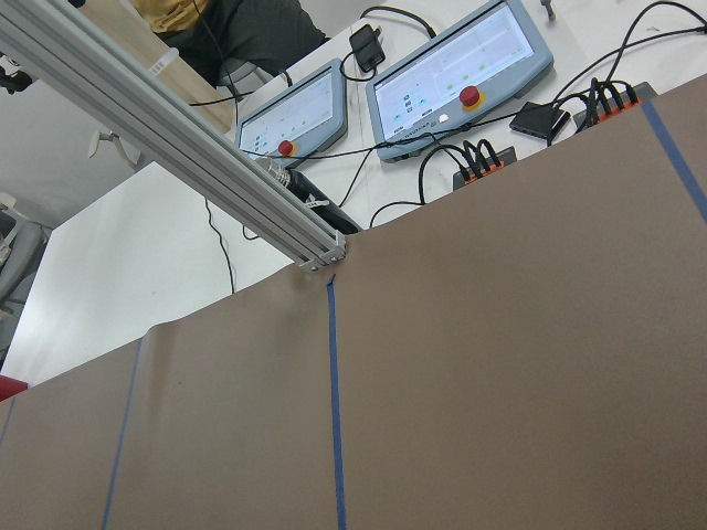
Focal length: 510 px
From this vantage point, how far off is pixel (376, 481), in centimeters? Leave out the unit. 50.0
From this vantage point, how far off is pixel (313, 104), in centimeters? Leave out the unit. 103.6
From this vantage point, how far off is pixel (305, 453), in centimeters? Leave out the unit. 56.3
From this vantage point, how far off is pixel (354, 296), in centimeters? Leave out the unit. 62.7
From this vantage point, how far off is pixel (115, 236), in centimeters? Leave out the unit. 136.1
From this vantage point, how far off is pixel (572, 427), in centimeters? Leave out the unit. 42.2
